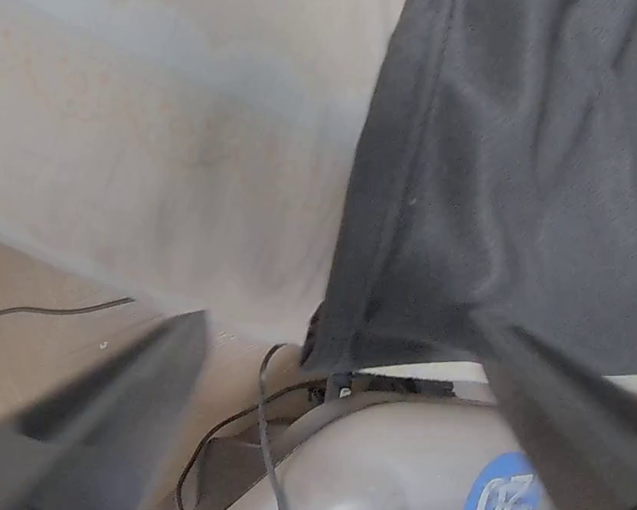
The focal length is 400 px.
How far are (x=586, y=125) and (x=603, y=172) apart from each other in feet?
0.062

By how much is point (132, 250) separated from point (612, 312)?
16.7 cm

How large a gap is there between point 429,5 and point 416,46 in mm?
16

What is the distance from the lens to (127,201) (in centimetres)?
8.8

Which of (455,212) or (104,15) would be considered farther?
(455,212)

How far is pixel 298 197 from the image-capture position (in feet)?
0.321

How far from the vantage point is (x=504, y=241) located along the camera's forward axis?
0.376 ft

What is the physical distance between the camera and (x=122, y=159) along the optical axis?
0.086 meters

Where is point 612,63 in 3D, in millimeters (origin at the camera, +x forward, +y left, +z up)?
(120, -118, 67)

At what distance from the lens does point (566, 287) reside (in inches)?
5.16

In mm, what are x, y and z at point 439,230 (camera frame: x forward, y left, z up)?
(111, -34, 6)

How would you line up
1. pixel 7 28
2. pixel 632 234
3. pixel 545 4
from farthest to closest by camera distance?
pixel 632 234, pixel 545 4, pixel 7 28

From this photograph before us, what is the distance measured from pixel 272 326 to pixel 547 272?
0.304 ft

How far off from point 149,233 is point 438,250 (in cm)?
7.6

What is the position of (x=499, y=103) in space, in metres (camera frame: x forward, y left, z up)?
(0.106, -0.055, 0.043)

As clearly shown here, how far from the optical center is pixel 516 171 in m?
0.113

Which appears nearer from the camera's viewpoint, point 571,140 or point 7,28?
point 7,28

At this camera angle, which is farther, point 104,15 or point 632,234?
point 632,234

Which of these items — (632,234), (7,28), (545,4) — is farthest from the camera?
(632,234)

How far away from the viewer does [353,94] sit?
9.8cm

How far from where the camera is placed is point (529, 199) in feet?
0.385

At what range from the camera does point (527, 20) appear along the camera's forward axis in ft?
0.349
